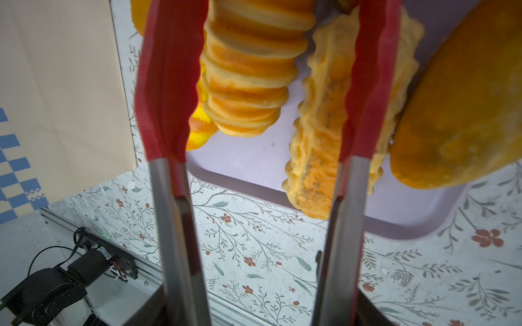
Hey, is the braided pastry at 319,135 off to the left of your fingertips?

No

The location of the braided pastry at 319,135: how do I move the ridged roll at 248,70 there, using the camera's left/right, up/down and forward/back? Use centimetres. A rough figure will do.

Right: 5 cm, then down: 4 cm, then forward: 1 cm

